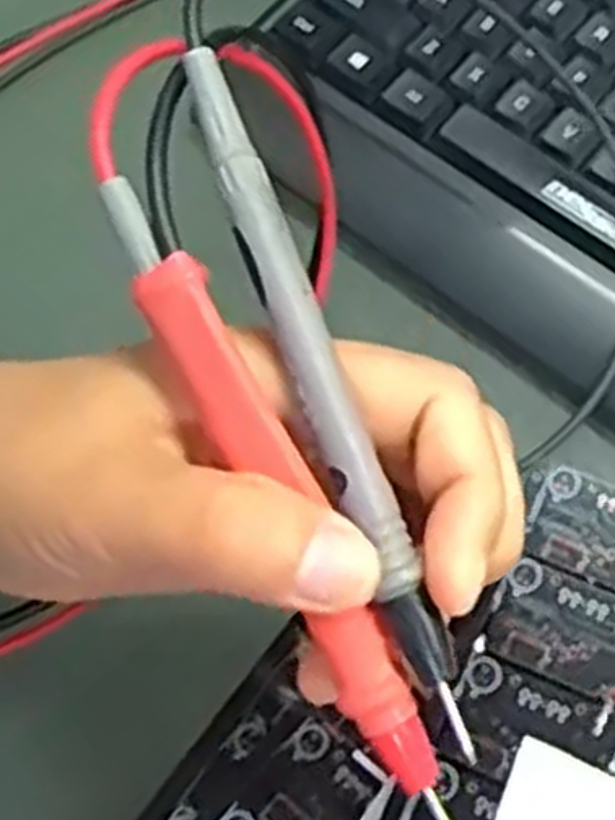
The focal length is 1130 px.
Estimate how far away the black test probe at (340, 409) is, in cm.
21.8
